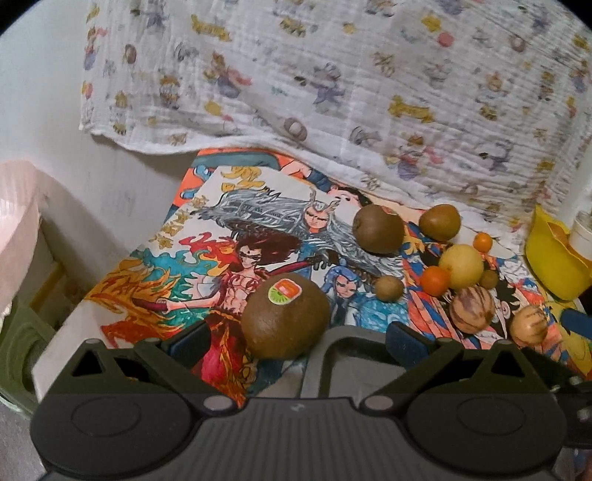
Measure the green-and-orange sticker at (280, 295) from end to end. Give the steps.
True span ≈ 2.1 cm
Endpoints: (273, 303), (294, 281)
Span in pixels = sqrt((294 - 273)^2 + (303 - 281)^2) = 30 px
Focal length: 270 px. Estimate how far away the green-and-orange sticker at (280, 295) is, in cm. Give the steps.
Depth = focal length * true span / span in pixels = 270 * 2.1 / 30 = 18.9 cm
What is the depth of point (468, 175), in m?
0.382
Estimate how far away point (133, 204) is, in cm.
50.8
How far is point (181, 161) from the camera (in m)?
0.435
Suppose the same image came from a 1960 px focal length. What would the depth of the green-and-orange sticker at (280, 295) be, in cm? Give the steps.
Depth = focal length * true span / span in pixels = 1960 * 2.1 / 30 = 137.2 cm
